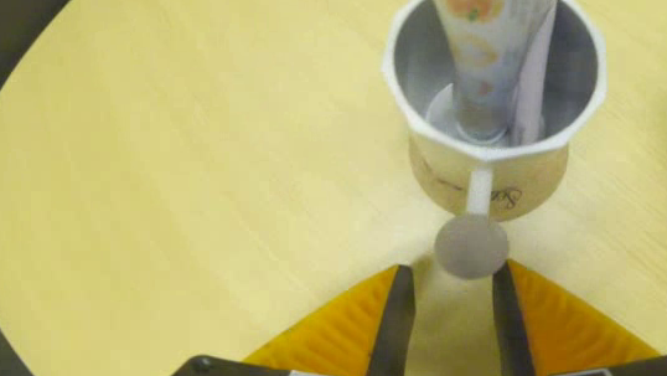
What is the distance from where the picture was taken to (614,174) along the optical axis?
15.8 centimetres

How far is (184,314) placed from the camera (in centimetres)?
22.5

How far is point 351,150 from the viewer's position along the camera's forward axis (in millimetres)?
200

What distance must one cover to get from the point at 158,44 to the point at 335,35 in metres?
0.149

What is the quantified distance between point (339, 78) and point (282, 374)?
171 millimetres

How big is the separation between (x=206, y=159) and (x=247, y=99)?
0.047 meters

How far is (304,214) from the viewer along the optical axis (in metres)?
0.203

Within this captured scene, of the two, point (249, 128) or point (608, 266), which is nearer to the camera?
point (608, 266)

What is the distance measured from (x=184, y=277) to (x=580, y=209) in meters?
0.225

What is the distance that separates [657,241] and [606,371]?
0.130m

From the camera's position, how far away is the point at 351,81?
0.205m

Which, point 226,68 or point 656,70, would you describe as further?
point 226,68

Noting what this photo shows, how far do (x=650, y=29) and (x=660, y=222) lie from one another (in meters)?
0.130

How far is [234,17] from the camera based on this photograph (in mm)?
241

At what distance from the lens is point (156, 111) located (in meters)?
0.251

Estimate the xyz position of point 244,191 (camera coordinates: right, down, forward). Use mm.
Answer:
(-50, 4, 217)

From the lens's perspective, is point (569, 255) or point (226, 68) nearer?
point (569, 255)

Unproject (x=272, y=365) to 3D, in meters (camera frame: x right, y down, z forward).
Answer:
(-0.019, 0.053, 0.094)

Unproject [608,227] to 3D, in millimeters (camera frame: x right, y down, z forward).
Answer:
(129, 29, 157)

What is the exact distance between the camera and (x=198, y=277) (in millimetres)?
223

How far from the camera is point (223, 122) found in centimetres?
22.9
